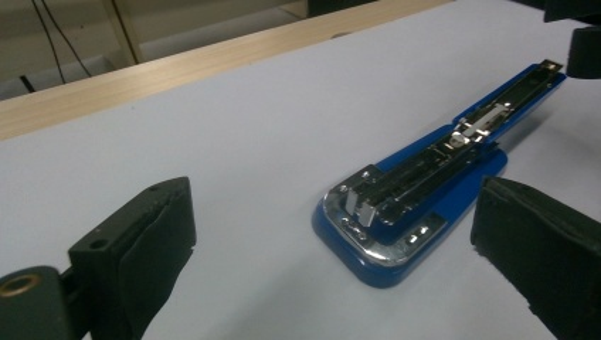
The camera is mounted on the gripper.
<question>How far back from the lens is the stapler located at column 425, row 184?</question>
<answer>about 6.2 inches</answer>
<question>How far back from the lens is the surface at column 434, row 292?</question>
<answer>about 5.7 inches</answer>
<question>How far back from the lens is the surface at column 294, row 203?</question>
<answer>about 7.0 inches</answer>
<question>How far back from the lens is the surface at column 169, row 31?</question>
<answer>about 49.4 inches</answer>
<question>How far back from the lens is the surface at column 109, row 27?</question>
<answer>about 43.8 inches</answer>
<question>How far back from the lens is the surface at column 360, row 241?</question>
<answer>about 5.7 inches</answer>
